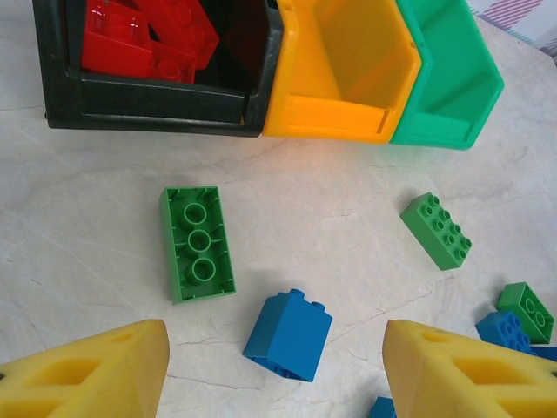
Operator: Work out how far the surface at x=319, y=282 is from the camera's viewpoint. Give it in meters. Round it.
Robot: around 0.24 m
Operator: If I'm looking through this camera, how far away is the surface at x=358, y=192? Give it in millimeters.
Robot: around 292 mm
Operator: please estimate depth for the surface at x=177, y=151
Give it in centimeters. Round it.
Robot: around 23 cm
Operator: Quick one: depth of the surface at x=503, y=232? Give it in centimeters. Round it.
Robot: around 38 cm
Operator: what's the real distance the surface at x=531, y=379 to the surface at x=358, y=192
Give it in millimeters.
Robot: around 236 mm
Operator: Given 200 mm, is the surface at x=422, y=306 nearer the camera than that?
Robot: nope
